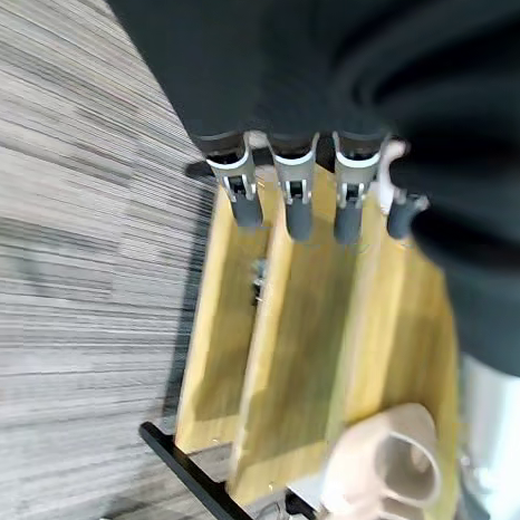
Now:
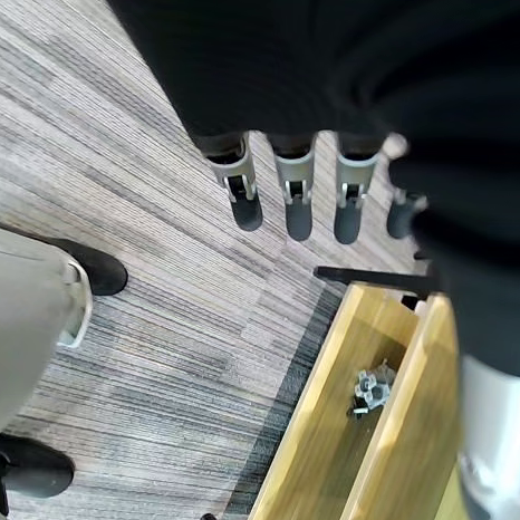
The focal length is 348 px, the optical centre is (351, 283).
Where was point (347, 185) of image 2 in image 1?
on the gripper
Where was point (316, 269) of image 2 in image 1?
[185, 168]
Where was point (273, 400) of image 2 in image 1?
[180, 309]
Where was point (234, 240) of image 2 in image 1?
[72, 146]
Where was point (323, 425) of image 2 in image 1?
[234, 319]
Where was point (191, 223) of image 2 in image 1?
[7, 133]
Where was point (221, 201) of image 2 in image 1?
[37, 100]
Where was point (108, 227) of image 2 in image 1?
out of view
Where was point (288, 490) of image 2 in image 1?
[215, 380]
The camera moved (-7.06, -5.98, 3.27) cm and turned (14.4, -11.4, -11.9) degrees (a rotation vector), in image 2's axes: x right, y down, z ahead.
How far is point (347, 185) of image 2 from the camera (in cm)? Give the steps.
Match in image 1: it moves with the camera, so can't triangulate
Depth by eye: about 15.4 cm
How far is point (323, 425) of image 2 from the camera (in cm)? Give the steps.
Match in image 1: (234, 319)
Lens distortion: small
Corrected for the turn = (234, 319) rotated by (-14.4, 11.4, 11.9) degrees = (289, 389)
Parallax in y = 389 - 425 = -36 px
Pixels from centre = 389 - 283 = 106 px
Depth = (focal length * move down - pixels from centre * move ahead) / parallax = (348 * (-5.98) - 106 * 3.27) / (-36) = (-2081.04 - 346.62) / (-36) = -2427.66 / (-36) = 67.4 cm
